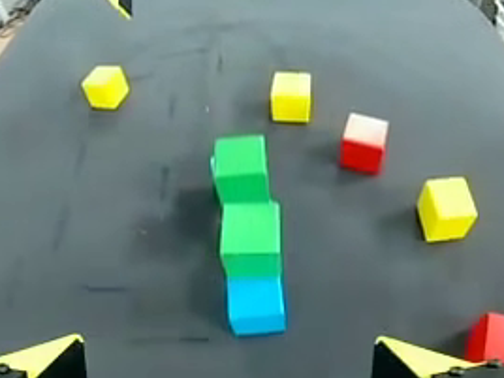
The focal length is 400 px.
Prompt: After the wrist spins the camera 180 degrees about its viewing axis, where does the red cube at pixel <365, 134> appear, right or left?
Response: Left.

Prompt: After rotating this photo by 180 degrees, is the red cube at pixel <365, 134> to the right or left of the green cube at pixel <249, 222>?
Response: Left.

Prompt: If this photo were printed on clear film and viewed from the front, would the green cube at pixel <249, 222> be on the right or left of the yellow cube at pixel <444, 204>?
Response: Left.

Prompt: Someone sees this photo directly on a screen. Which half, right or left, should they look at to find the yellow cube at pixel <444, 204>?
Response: Right.

